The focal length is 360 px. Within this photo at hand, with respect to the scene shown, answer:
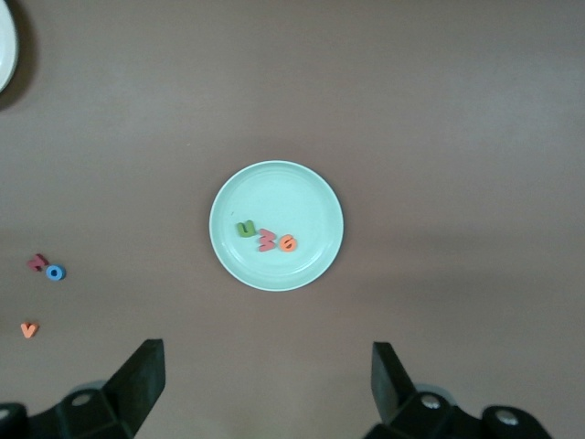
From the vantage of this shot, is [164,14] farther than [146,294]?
No

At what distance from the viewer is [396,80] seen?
1.677 ft

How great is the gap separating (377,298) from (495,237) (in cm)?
20.9

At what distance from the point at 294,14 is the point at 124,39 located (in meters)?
0.245

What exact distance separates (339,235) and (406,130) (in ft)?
0.607

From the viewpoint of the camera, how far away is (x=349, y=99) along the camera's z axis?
0.516 metres

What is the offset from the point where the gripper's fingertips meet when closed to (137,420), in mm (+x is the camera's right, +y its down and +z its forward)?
(-45, 11, -39)

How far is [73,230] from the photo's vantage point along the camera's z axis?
1.817ft

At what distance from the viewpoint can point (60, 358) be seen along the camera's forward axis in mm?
596

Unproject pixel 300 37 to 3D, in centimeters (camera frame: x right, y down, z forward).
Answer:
(0.8, -26.0, 50.1)

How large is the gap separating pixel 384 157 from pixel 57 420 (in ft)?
1.645

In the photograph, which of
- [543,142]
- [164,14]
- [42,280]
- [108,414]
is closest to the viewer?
[108,414]

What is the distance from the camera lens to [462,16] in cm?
49.5

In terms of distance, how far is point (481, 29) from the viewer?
1.635 feet

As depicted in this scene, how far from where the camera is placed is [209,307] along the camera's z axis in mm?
578

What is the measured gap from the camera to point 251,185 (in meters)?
0.532

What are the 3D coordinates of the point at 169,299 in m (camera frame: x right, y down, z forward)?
(-0.204, 0.128, 0.576)

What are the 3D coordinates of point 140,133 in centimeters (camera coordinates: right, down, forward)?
(-23.1, -13.1, 52.6)

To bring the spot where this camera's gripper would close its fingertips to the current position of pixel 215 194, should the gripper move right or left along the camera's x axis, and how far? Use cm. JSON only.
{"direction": "left", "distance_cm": 11.1}

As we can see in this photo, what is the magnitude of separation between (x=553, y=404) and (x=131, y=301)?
2.434 feet

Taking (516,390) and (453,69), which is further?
(516,390)

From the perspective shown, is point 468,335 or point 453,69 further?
point 468,335

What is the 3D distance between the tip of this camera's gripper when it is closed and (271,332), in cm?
44.1

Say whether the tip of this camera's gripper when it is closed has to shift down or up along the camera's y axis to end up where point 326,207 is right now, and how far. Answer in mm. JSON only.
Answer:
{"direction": "up", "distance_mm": 80}

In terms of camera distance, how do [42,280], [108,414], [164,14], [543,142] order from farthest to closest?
[42,280] > [543,142] > [164,14] > [108,414]

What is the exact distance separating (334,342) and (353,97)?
39.0 centimetres

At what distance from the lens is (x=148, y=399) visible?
0.134 metres
